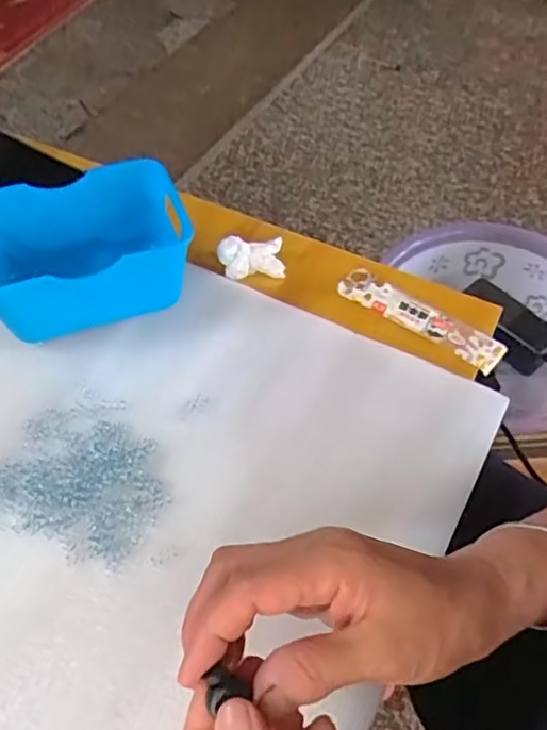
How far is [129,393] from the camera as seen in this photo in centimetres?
44.5

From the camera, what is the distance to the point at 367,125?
142.8 cm

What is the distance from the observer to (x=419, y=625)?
0.804ft

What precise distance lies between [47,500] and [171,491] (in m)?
0.077

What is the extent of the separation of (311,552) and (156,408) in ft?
0.710

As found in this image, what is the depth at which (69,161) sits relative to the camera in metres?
0.603

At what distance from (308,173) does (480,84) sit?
503mm

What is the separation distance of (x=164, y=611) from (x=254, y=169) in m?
1.158

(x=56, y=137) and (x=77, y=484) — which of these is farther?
(x=56, y=137)

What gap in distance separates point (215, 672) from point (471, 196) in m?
1.249

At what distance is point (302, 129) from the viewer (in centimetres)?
142.2

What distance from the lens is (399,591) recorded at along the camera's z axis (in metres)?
0.247

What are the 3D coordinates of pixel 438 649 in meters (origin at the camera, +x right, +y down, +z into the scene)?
(0.066, 0.113, 0.247)

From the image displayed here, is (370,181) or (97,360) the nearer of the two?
(97,360)

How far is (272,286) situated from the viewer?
51.9 cm

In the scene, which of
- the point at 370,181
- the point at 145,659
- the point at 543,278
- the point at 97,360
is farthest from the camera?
the point at 370,181

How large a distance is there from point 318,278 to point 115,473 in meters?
0.232

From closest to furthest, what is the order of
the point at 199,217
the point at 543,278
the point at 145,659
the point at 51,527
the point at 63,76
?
the point at 145,659 → the point at 51,527 → the point at 199,217 → the point at 543,278 → the point at 63,76

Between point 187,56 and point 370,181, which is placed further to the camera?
point 187,56

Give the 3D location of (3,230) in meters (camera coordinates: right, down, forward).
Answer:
(-0.196, -0.097, 0.475)

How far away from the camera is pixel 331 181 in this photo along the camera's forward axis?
133.9cm

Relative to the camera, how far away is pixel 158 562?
1.225 ft

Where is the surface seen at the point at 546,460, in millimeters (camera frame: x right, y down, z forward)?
(326, 115, 760)
